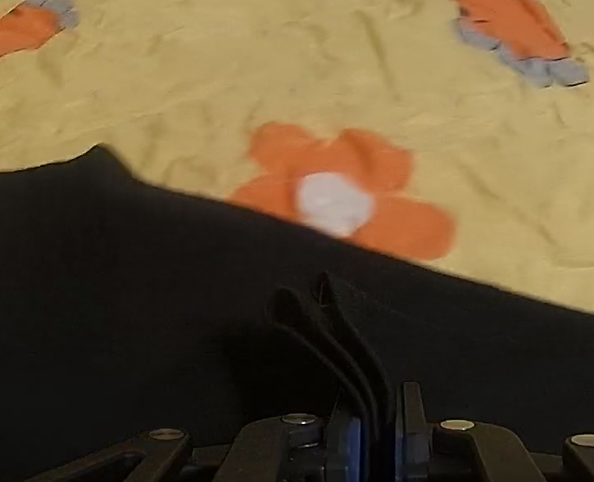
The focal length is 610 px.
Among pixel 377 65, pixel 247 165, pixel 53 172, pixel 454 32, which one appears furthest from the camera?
pixel 454 32

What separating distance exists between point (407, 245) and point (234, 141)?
83 millimetres

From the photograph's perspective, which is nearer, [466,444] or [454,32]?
[466,444]

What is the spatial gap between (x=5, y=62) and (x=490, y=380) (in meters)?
0.251

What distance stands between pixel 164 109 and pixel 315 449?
7.32 inches

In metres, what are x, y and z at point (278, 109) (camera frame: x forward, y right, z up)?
(0.270, -0.009, 0.059)

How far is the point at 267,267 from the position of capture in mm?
200

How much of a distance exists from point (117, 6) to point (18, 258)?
0.181 meters

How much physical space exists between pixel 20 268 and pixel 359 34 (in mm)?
229

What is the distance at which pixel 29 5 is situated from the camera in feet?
0.963

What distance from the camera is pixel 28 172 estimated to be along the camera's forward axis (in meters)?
0.202

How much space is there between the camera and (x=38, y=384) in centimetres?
16.0

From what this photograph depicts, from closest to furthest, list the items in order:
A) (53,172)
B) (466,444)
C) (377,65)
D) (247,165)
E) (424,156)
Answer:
1. (466,444)
2. (53,172)
3. (247,165)
4. (424,156)
5. (377,65)

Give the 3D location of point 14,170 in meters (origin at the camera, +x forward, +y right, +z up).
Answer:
(0.203, -0.102, 0.025)

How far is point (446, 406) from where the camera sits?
17.3 cm

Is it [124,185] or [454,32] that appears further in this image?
[454,32]

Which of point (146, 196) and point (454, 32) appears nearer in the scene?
point (146, 196)

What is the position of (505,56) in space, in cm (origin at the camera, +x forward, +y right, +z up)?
(35.1, 12.6, 11.5)

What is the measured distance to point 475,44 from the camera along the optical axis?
353mm

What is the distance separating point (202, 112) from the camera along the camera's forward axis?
0.851 feet

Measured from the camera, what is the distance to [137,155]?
23.5 cm

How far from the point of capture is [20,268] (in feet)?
0.589

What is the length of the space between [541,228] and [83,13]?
25.4cm
